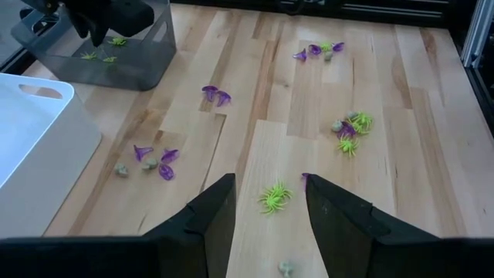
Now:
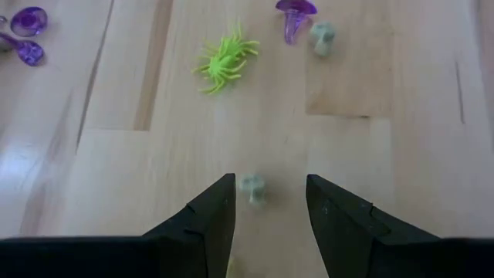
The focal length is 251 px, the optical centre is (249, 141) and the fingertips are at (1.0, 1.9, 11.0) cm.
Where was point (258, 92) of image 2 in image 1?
[290, 218]
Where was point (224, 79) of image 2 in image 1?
[274, 208]
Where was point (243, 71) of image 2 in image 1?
[284, 206]
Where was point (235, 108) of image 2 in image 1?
[279, 225]
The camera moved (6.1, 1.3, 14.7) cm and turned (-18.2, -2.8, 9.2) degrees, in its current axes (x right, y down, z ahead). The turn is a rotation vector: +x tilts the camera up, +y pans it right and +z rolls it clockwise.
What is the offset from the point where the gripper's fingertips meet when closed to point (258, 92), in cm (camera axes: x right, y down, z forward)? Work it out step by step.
In image 1: (290, 218)
Lens distortion: small
With the camera's turn undone = (290, 218) rotated by (18.2, 2.8, -9.2) degrees = (306, 128)
Disparity in x = 306 - 258 = 48 px
Pixels from centre = 306 - 249 = 57 px
Depth = (focal length × move right - pixels from centre × move ahead) / disparity = (251 × 6.1 - 57 × 14.7) / 48 = (1531.1 - 837.9) / 48 = 693.2 / 48 = 14.4 cm
Right of the camera = (x - centre x) × depth / focal length = (258 - 249) × 14.4 / 251 = 0.5 cm
Down from the camera = (y - centre y) × depth / focal length = (92 - 141) × 14.4 / 251 = -2.8 cm
Offset = (right, down, depth) - fingertips = (0.5, -2.8, 14.4) - (1.0, 1.9, 11.0) = (-0.5, -4.7, 3.4) cm
Between the fingers? no
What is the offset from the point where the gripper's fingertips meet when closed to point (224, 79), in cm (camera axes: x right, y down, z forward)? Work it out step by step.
In image 1: (274, 208)
Lens distortion: small
With the camera's turn undone = (274, 208) rotated by (18.2, 2.8, -9.2) degrees = (289, 122)
Disparity in x = 289 - 224 = 65 px
Pixels from centre = 289 - 249 = 40 px
Depth = (focal length × move right - pixels from centre × move ahead) / disparity = (251 × 6.1 - 40 × 14.7) / 65 = (1531.1 - 588) / 65 = 943.1 / 65 = 14.5 cm
Right of the camera = (x - centre x) × depth / focal length = (224 - 249) × 14.5 / 251 = -1.4 cm
Down from the camera = (y - centre y) × depth / focal length = (79 - 141) × 14.5 / 251 = -3.6 cm
Offset = (right, down, depth) - fingertips = (-1.4, -3.6, 14.5) - (1.0, 1.9, 11.0) = (-2.4, -5.5, 3.5) cm
Between the fingers? no
